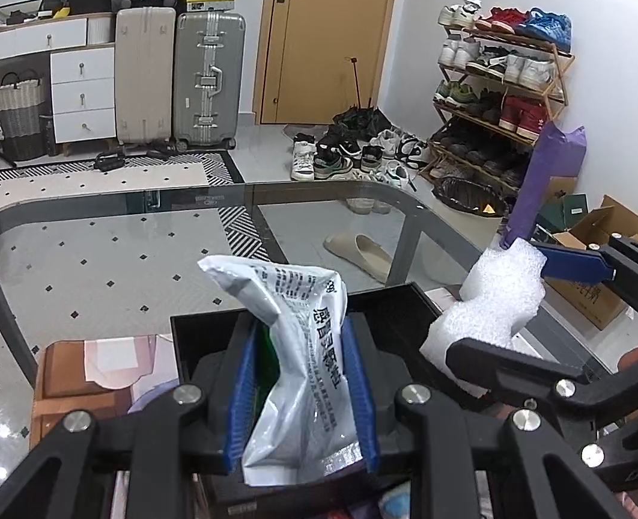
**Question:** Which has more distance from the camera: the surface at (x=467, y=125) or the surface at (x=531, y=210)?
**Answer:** The surface at (x=467, y=125) is further away.

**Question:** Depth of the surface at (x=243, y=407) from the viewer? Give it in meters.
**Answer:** Its depth is about 0.09 metres.

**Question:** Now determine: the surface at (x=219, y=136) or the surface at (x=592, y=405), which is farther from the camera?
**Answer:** The surface at (x=219, y=136) is further away.

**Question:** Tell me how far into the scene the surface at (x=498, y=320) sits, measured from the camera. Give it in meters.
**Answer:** It's 0.15 metres away.

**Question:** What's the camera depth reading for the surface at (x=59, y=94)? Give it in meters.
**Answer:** That's 1.36 metres.

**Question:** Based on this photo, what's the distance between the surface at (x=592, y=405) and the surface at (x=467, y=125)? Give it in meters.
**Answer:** Roughly 1.96 metres.

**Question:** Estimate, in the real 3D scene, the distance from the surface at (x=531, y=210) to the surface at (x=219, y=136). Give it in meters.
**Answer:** Straight line: 1.55 metres.

